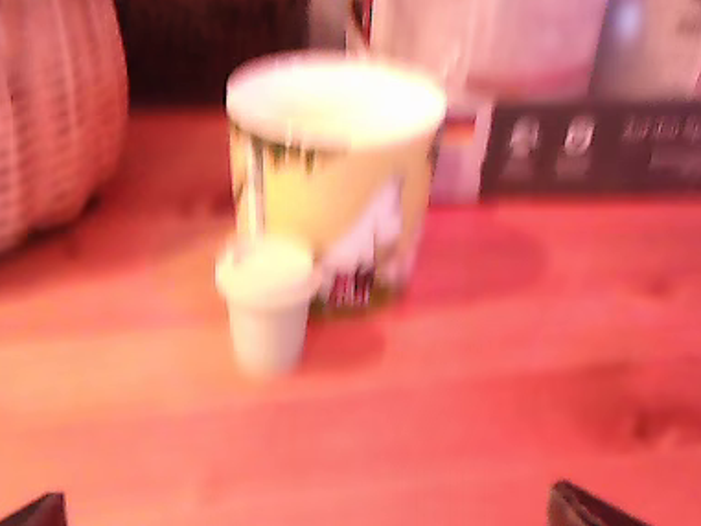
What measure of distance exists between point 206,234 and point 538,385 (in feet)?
0.542

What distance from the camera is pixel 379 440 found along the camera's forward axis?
0.269 metres

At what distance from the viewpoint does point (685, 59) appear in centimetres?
40.8

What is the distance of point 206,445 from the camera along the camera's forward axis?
26.1 cm

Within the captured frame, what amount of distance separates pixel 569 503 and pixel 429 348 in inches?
7.65

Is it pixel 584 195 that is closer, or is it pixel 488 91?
pixel 488 91

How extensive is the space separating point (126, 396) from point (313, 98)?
0.487 feet

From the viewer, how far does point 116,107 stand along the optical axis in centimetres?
38.2

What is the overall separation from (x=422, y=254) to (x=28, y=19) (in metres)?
0.189

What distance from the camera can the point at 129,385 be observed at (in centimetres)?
28.4

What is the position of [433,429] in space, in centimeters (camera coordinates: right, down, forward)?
(2.7, 5.5, 27.6)

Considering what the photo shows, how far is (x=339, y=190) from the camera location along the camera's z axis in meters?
0.292

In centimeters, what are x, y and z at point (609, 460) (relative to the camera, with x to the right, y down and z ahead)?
(8.2, 6.3, 26.9)

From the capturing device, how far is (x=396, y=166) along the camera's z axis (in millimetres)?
293

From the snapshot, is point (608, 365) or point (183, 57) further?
point (183, 57)

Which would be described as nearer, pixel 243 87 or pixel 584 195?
pixel 243 87

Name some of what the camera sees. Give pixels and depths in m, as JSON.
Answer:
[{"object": "cup", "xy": [335, 177], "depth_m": 0.289}, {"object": "whitish capsule", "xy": [267, 300], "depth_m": 0.273}]

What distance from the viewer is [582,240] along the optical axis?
1.303 ft
